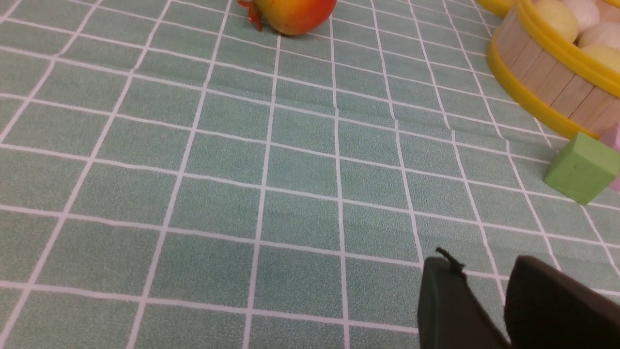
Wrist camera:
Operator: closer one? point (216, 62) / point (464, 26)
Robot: point (216, 62)
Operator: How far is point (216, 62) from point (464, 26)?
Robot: 0.309 meters
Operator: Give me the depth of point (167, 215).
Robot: 0.227 meters
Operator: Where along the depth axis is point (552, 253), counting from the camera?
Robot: 0.283 meters
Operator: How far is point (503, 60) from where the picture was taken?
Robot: 0.425 meters
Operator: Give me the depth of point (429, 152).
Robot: 0.322 meters
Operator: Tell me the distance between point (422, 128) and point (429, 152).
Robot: 0.028 meters
